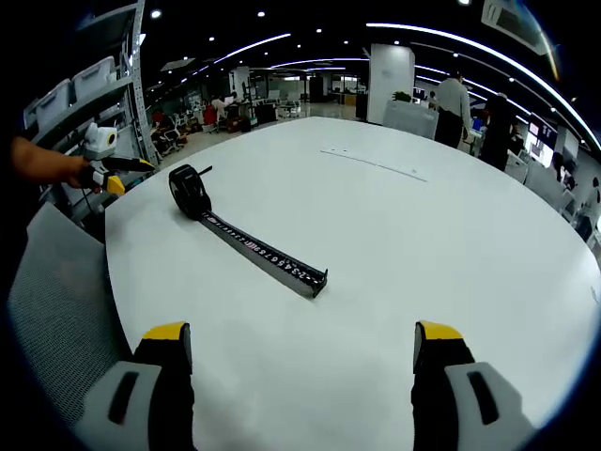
Query: Need to know the nearer one: the spot at pixel x=223, y=209 or the spot at pixel x=349, y=232. Tell me briefly.
Result: The spot at pixel x=349, y=232, it seems.
Query: Need to know the nearer one: the spot at pixel x=448, y=272 or the spot at pixel x=207, y=196. Tell me briefly.
Result: The spot at pixel x=448, y=272, it seems.
Query: Need to know the nearer one: the spot at pixel x=293, y=335 or the spot at pixel x=416, y=256. Tell me briefly.
Result: The spot at pixel x=293, y=335, it seems.
